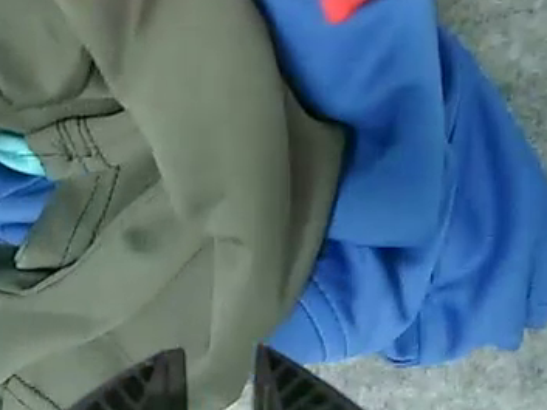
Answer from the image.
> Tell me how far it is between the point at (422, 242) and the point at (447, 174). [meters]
Just about 0.020 meters.
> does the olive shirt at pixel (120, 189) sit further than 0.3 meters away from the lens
no
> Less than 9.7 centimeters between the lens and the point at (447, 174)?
no
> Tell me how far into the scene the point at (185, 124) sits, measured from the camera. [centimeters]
The depth is 17.1 centimeters.
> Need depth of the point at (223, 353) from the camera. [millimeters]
Depth: 198 millimeters.
